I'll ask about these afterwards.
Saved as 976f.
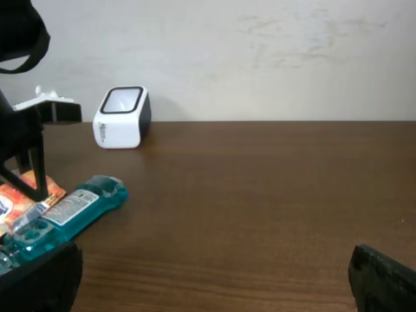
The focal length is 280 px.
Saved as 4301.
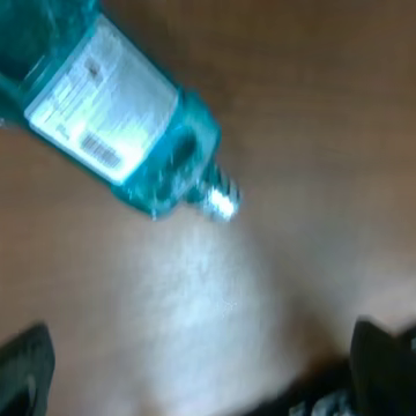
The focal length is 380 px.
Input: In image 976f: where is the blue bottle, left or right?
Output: left
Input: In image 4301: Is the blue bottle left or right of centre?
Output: left
